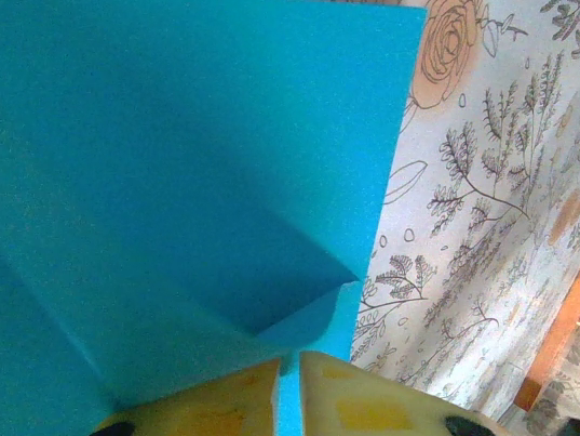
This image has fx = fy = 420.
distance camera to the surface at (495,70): 11.3cm
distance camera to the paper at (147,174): 5.4cm
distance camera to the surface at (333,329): 10.4cm
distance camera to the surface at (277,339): 9.0cm
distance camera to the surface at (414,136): 9.7cm
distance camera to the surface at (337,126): 7.5cm
